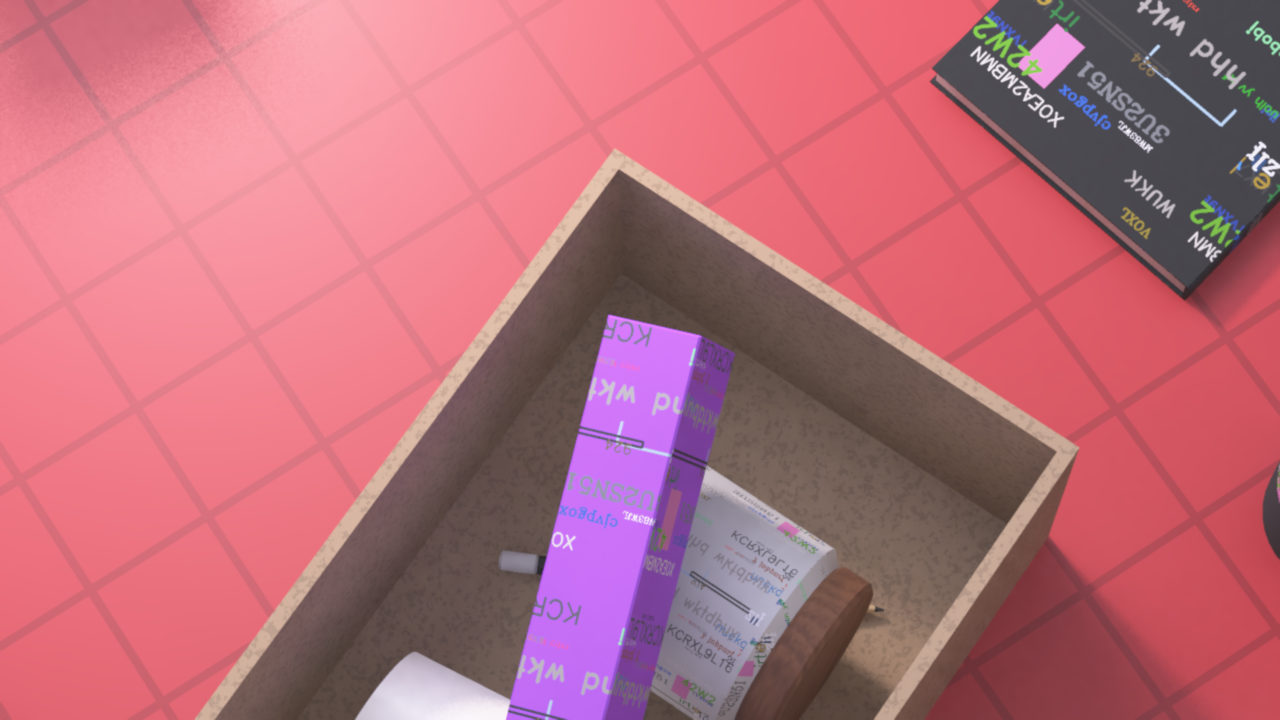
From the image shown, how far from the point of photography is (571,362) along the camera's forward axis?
1567mm

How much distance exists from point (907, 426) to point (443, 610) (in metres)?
0.189

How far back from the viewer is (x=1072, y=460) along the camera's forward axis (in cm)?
144.0

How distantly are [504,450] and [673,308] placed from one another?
0.285 feet

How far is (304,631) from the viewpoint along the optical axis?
1450 millimetres

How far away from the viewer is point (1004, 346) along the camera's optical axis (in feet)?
5.157

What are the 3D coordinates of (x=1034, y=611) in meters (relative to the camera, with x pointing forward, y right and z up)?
(1.540, 0.150, -0.096)

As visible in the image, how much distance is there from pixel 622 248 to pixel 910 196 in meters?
0.122

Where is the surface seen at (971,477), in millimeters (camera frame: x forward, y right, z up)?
(1523, 125, -44)

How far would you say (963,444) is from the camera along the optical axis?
1.494 m

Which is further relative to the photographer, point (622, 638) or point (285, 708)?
point (285, 708)

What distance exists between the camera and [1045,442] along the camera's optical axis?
1.435 meters

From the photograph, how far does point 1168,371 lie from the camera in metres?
1.568

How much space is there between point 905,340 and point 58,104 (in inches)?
14.70

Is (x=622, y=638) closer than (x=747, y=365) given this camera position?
Yes

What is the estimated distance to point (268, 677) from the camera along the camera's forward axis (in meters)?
1.442

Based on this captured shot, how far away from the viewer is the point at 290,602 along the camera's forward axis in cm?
141.8

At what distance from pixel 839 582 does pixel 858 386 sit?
8.7 cm

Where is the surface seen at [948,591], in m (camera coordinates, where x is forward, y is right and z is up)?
(1.539, 0.117, -0.088)

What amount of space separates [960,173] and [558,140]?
15.9 cm
